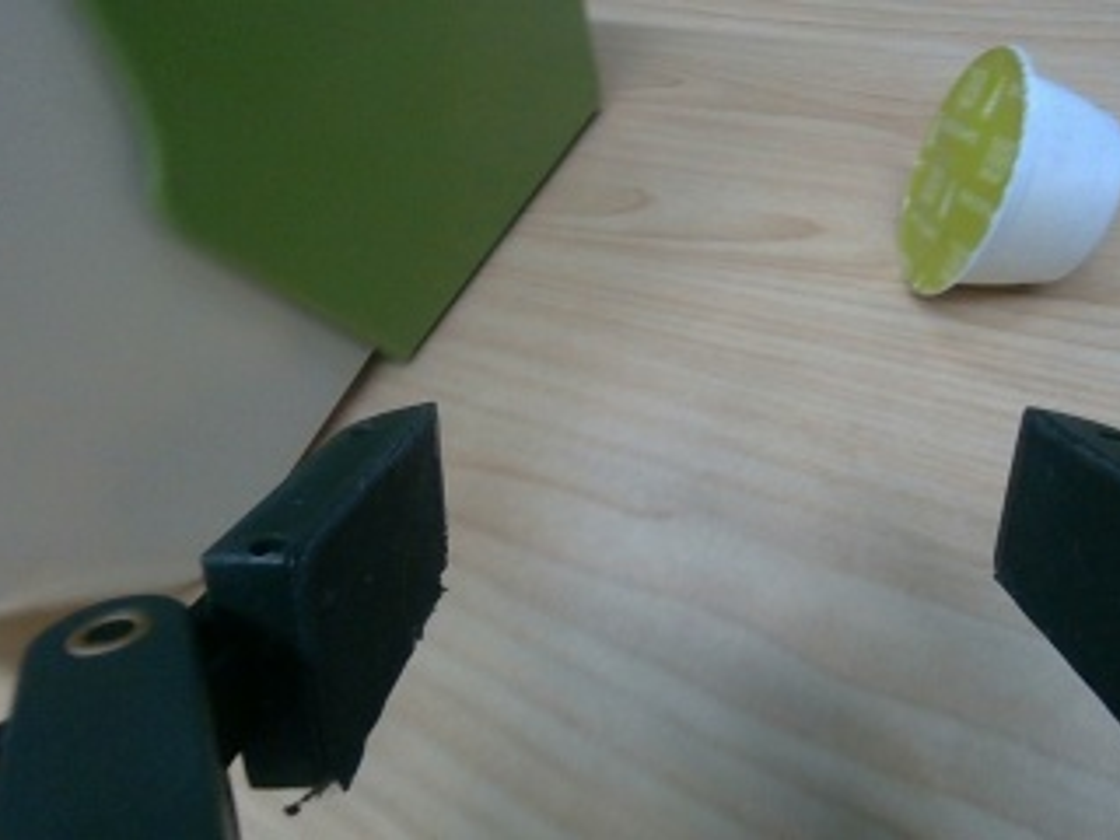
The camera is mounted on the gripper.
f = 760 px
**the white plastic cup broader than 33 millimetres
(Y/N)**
Y.

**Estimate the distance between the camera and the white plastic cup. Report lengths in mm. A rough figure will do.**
147

